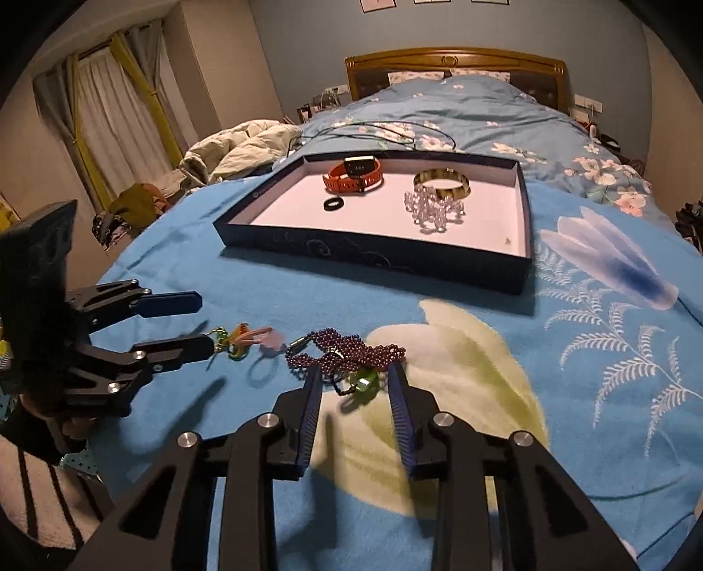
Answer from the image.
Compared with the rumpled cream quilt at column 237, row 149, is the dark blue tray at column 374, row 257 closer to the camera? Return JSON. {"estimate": true}
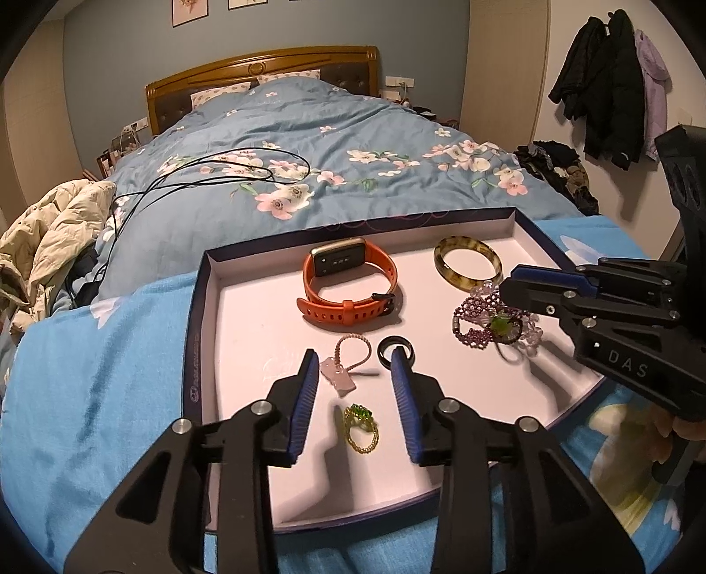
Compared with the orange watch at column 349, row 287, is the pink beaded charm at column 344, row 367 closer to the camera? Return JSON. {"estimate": true}
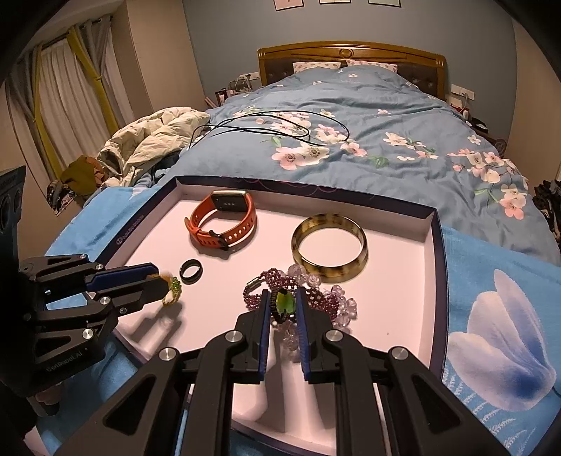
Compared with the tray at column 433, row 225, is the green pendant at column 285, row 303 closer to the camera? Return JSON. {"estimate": true}
